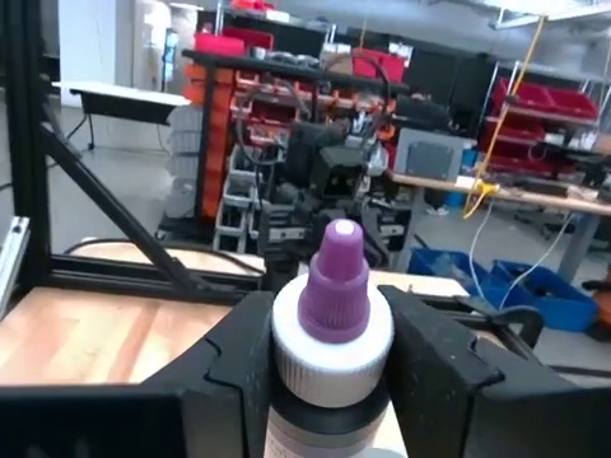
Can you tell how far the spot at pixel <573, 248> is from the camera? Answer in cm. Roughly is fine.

277 centimetres

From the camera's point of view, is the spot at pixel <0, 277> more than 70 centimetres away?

no

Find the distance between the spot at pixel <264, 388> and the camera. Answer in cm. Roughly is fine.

8 centimetres

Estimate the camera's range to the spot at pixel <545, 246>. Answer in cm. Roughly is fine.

359 centimetres

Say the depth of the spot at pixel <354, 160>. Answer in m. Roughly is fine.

0.46 metres

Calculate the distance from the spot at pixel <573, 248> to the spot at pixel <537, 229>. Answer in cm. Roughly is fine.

141 centimetres

